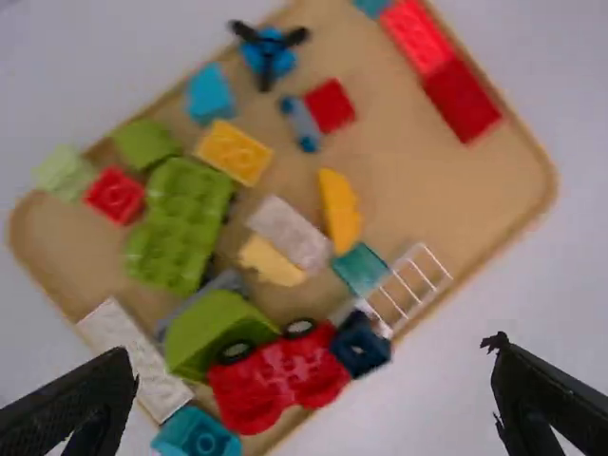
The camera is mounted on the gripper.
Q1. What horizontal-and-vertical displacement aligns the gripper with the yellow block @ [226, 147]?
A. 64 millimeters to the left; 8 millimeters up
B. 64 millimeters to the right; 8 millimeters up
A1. A.

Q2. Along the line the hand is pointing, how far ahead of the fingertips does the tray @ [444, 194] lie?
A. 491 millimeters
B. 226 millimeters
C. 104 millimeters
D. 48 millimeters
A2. B.

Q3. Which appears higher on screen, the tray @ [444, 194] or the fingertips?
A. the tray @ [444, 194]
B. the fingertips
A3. A.

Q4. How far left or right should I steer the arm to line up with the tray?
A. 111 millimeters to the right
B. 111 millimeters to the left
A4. A.

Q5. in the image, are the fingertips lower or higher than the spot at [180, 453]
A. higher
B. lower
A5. A.

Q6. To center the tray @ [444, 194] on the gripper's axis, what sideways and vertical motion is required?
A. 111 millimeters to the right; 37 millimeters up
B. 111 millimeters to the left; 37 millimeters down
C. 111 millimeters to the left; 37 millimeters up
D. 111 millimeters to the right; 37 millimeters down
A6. D.

